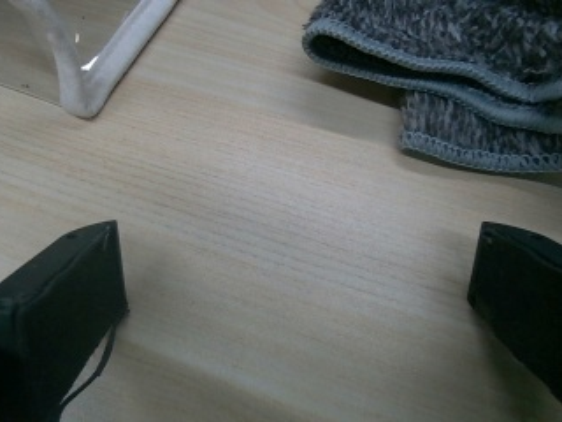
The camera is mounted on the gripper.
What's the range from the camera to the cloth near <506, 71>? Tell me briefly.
Estimated at 11.2 cm.

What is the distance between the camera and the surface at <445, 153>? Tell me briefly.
It's about 11.4 cm away.

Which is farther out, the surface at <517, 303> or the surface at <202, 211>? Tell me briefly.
The surface at <202, 211> is further.

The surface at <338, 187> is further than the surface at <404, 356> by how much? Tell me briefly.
My estimate is 2.2 cm.

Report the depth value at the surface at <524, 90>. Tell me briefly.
11.0 cm, roughly.

